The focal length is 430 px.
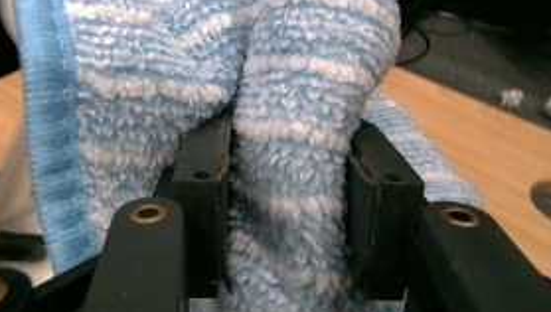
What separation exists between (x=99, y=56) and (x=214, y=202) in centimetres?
4.1

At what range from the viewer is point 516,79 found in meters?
1.59

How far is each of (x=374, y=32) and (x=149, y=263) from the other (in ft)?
0.21

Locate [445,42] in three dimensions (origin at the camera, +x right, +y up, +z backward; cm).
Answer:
(68.7, 46.3, -177.4)

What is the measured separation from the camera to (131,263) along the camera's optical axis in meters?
0.06

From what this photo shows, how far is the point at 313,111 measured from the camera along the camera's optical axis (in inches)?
3.42

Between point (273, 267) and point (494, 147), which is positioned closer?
point (273, 267)

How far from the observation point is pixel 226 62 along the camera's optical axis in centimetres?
9.6

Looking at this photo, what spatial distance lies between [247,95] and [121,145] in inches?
1.17

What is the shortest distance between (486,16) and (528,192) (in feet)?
5.80

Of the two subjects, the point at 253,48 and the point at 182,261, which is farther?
the point at 253,48

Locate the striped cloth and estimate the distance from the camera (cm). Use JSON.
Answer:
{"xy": [222, 46], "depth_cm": 9.6}

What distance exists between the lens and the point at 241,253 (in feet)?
0.29

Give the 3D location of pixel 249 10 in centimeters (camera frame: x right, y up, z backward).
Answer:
(-0.6, 3.3, -9.7)

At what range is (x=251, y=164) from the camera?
9.0 cm

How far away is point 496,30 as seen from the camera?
1.83 meters

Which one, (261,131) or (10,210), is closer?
(261,131)

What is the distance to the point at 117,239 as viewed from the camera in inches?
2.53
